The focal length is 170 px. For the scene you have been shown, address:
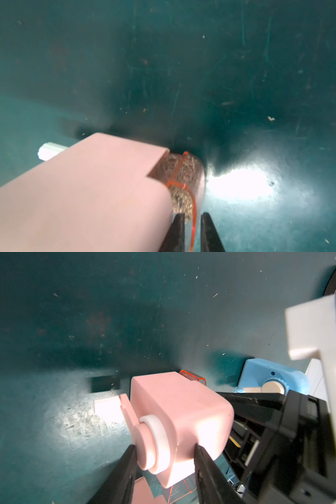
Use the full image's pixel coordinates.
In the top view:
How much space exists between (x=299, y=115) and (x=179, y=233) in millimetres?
78

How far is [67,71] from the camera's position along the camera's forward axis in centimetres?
12.1

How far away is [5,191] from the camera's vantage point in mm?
76

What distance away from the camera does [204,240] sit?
69mm

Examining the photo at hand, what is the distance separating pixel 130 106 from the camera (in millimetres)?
112

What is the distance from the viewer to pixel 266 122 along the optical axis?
86 mm

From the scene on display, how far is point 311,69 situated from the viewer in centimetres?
7.2

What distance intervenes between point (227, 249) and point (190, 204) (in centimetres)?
6.7

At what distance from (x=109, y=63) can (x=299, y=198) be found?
5.31 inches

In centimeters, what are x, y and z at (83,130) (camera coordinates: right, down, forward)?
(-6.1, 0.3, 13.4)

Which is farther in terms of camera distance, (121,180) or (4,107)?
(4,107)

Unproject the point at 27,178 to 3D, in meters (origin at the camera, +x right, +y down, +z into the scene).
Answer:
(-0.060, 0.021, 0.082)

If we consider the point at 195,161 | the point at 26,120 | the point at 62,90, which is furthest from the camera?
the point at 26,120

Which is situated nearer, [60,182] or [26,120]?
[60,182]

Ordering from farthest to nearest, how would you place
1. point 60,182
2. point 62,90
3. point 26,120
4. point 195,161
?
point 26,120, point 62,90, point 195,161, point 60,182

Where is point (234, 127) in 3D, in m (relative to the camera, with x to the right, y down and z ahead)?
(0.038, 0.001, 0.093)

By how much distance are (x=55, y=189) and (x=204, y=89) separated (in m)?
0.081

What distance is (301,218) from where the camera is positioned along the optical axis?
0.097 metres

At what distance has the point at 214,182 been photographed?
0.358 ft

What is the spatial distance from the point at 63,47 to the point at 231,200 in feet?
0.461

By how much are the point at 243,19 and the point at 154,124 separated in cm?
7.1

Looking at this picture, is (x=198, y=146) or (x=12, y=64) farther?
(x=12, y=64)

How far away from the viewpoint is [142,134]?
0.381 ft
